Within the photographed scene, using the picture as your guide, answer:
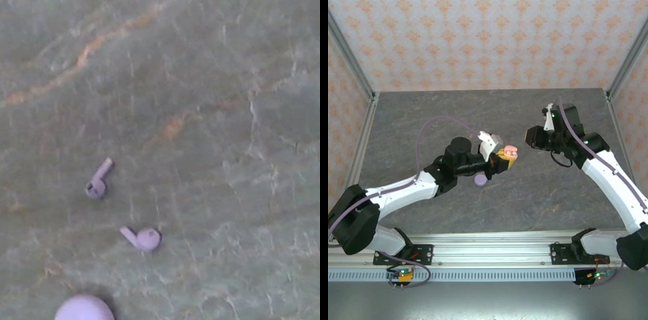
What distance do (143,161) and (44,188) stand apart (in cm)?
9.5

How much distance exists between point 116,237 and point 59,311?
68 mm

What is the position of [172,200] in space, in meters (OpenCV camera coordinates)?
(0.009, 0.029, 0.365)

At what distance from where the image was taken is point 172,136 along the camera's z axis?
14.81 inches

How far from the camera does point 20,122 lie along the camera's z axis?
449 millimetres

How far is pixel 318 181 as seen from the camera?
1.060ft

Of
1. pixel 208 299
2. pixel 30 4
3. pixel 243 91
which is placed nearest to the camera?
pixel 208 299

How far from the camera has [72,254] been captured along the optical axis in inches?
15.47

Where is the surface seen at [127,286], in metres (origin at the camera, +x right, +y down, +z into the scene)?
(-0.024, 0.092, 0.366)

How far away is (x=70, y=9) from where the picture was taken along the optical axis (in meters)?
0.452

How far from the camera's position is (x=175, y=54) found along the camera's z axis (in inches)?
15.41

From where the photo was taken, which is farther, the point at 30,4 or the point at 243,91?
the point at 30,4

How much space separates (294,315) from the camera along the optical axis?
312 millimetres

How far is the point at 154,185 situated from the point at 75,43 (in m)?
0.156

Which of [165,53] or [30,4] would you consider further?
[30,4]

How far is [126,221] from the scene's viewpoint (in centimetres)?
37.8

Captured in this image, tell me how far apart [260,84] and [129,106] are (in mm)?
105

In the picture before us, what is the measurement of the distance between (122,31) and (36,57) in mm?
92

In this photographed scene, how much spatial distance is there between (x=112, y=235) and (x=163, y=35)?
0.533ft

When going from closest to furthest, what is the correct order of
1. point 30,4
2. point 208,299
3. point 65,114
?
1. point 208,299
2. point 65,114
3. point 30,4

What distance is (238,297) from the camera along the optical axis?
329 millimetres

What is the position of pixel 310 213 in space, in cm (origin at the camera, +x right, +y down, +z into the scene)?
(9.4, 3.4, 32.1)
